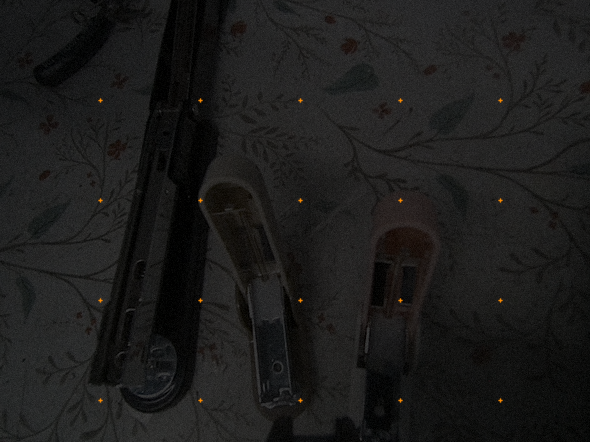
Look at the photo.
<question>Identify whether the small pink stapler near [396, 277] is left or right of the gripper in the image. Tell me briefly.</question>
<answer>For the small pink stapler near [396, 277], it's right.</answer>
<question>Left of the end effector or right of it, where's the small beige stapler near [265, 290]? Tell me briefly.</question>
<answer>Left, I think.</answer>
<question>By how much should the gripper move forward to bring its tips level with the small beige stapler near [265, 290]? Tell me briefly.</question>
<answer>6.6cm or so.</answer>
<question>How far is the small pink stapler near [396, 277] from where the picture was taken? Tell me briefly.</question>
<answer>Depth: 11.9cm.</answer>
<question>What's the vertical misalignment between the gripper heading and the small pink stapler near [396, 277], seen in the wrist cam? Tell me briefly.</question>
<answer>Estimate: 2.5cm up.</answer>
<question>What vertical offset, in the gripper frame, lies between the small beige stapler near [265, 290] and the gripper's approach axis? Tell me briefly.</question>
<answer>Looks like 0.4cm up.</answer>
